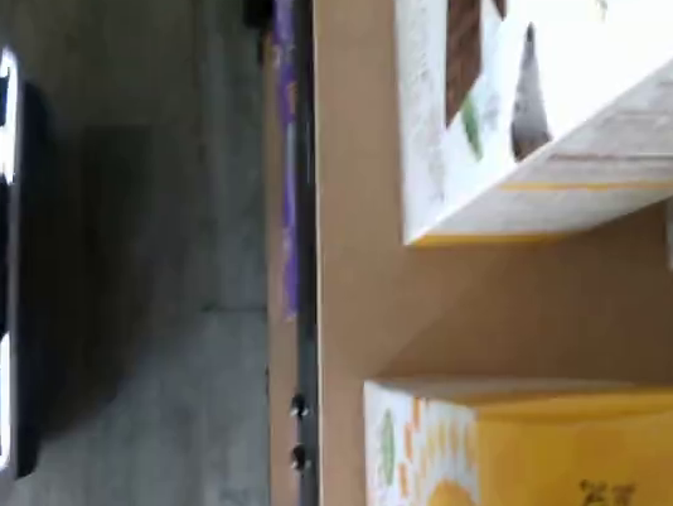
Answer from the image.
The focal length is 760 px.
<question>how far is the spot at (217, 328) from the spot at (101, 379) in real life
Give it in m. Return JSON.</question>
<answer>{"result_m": 0.15}</answer>
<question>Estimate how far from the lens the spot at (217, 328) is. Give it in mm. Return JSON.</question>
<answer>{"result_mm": 968}</answer>
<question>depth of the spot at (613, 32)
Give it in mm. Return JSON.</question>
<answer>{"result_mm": 109}</answer>
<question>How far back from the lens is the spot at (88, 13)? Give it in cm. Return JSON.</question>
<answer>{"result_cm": 101}</answer>
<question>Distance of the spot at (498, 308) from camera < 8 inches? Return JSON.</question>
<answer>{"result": false}</answer>
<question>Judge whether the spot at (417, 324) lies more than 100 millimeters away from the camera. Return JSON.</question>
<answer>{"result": true}</answer>
